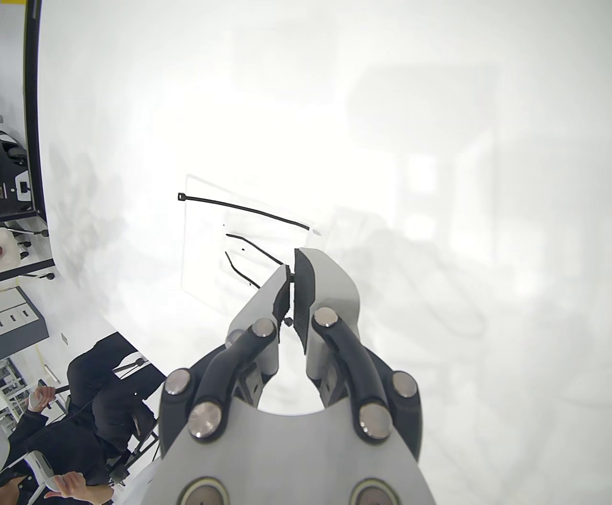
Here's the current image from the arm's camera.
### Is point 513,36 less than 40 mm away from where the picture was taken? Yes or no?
no

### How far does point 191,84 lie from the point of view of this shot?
roughly 17.4 cm

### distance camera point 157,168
roughly 21.4 cm

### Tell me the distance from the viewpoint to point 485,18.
roughly 9.6 cm

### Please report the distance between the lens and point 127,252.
roughly 27.6 cm

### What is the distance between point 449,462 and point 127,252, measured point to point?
roughly 38.8 cm

